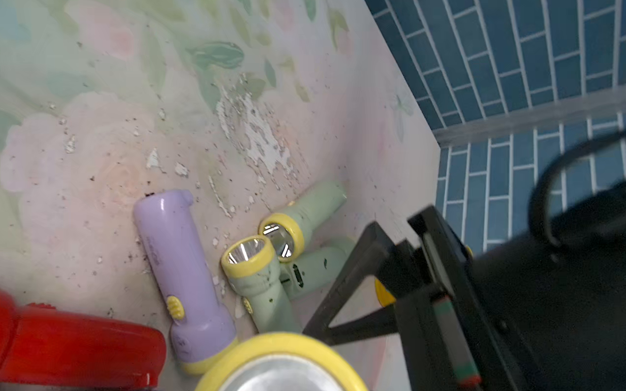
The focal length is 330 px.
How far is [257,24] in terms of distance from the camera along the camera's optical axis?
0.36 m

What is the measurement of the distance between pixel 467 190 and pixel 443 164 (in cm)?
9.5

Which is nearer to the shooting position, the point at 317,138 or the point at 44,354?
the point at 44,354

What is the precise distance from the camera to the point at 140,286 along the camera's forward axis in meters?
0.23

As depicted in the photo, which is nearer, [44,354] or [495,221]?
[44,354]

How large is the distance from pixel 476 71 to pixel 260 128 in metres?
0.54

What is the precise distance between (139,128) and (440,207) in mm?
693

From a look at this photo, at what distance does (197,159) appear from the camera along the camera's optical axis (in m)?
0.28

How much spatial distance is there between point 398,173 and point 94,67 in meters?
0.54

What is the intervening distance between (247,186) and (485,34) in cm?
55.0

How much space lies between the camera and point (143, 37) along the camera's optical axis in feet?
0.83

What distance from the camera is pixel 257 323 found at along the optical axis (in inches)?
11.37

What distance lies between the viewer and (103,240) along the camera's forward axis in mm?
211

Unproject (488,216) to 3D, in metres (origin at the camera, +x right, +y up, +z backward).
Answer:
(0.351, -0.042, -0.723)

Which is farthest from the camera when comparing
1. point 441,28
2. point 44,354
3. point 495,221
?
point 495,221

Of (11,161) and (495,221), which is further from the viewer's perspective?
(495,221)

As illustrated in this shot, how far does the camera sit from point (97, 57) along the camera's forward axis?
222 millimetres

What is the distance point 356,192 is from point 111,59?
358mm

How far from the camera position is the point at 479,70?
0.71 metres

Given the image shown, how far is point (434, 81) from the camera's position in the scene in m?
0.75

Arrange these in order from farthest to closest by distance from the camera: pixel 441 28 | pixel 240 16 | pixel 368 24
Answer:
pixel 441 28 → pixel 368 24 → pixel 240 16

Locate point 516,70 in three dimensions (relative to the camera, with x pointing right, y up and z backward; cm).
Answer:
(37.5, 21.6, -69.2)

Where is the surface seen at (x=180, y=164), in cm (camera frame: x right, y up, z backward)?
(-11.1, 2.4, -26.8)
